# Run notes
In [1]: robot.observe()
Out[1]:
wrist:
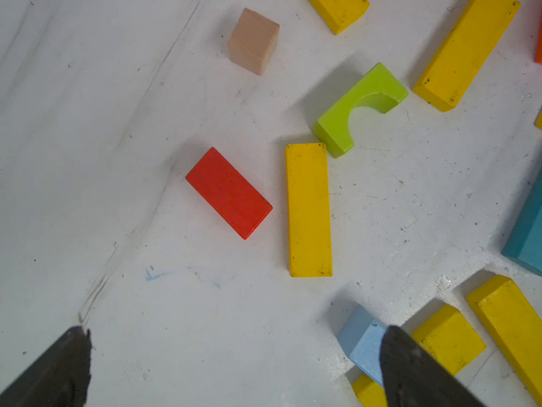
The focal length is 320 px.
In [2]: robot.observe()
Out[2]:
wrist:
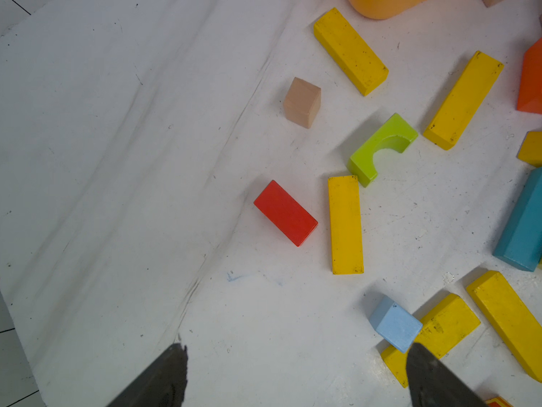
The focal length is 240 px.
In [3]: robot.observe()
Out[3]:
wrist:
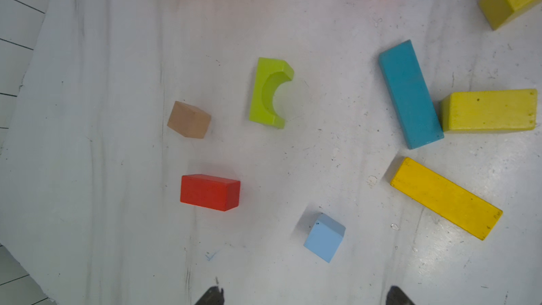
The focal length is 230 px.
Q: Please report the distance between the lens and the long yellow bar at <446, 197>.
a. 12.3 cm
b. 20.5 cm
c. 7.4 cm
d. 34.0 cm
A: b.
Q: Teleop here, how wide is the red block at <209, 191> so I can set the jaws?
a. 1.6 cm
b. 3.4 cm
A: b.
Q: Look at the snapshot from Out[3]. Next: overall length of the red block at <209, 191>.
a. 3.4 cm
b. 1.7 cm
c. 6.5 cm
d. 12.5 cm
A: c.
